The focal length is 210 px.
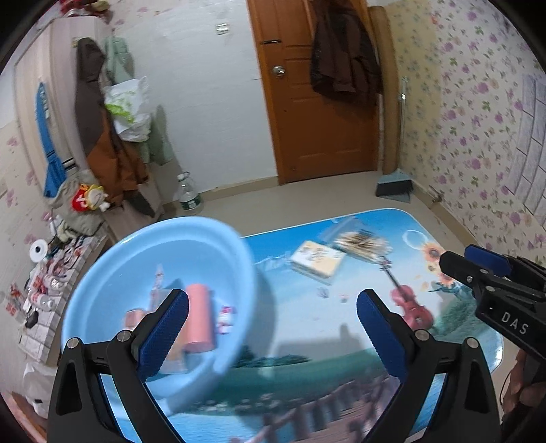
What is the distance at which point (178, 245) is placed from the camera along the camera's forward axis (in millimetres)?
273

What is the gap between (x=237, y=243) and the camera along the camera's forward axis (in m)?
0.209

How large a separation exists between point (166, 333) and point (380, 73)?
5.682 feet

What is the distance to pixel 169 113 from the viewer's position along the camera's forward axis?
46.85 inches

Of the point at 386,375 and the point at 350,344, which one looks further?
the point at 350,344

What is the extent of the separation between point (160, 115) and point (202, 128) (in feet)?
1.125

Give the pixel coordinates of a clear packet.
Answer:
(158, 283)

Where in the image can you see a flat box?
(317, 261)

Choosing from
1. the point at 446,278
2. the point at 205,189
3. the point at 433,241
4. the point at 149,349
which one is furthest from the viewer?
the point at 205,189

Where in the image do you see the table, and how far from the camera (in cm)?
(307,361), 18.9 cm

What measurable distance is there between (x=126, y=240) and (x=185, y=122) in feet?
4.394

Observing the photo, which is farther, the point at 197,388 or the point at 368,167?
the point at 368,167

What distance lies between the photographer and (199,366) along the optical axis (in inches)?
7.52

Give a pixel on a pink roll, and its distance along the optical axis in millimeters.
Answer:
(200, 317), 219 millimeters

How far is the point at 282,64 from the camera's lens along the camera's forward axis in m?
1.084

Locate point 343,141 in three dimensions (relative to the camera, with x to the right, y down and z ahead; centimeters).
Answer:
(56.1, -70.9, 148.5)

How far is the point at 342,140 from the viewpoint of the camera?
1477 millimetres

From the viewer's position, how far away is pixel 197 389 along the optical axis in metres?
0.099

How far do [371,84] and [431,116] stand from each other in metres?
0.454

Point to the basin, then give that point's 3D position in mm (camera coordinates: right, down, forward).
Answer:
(102, 273), at (-243, 59, 225)

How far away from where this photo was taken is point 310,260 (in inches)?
10.90

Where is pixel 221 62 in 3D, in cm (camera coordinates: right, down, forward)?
(-33.3, -112.4, 103.0)
